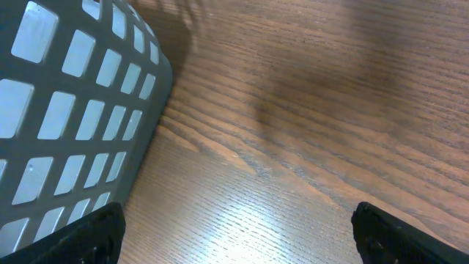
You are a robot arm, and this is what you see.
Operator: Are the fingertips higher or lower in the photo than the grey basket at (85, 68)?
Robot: lower
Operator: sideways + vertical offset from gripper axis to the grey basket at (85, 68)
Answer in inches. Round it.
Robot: left 3 inches, up 2 inches
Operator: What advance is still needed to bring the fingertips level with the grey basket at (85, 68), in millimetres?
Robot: 52 millimetres
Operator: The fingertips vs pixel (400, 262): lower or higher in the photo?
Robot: higher
